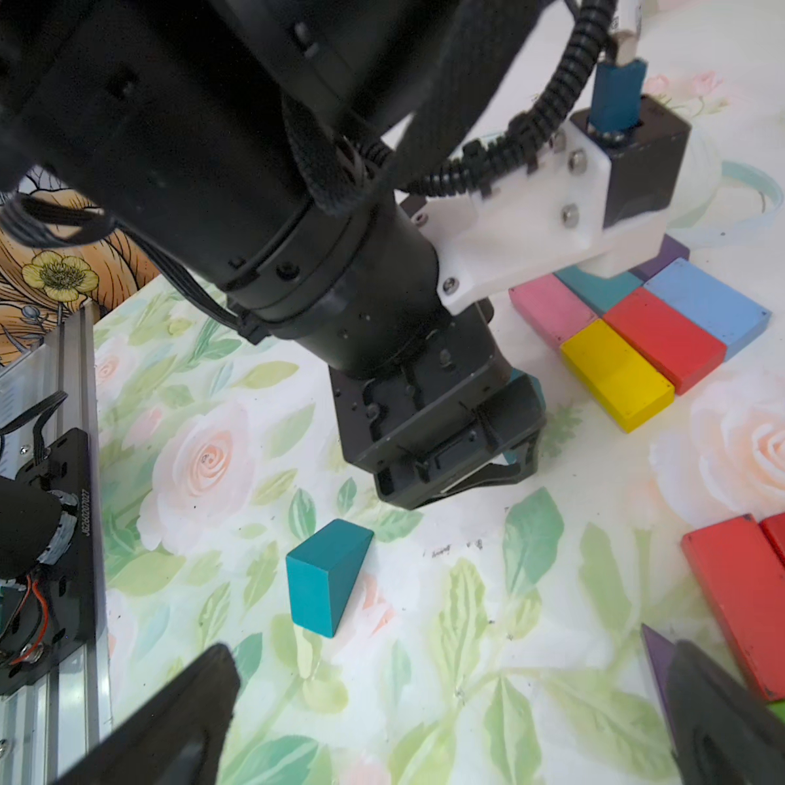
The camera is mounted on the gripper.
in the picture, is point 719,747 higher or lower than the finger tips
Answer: In the picture, point 719,747 appears lower than the finger tips.
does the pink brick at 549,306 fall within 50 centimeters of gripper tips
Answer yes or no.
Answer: yes
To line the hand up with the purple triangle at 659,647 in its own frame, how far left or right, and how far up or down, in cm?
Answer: To center the purple triangle at 659,647 on the tool axis, the gripper moves 8.4 centimeters to the right and 7.2 centimeters down.
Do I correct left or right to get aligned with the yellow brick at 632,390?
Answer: I'm going with right.
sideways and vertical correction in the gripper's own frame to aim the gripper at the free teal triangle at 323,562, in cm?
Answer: Shift 6.8 centimeters to the left and 8.3 centimeters down.
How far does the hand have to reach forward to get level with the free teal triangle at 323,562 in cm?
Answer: Roughly 11.1 centimeters.
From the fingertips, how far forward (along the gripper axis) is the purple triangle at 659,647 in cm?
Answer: 5.8 centimeters from the fingertips.
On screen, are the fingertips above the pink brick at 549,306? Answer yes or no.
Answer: No.
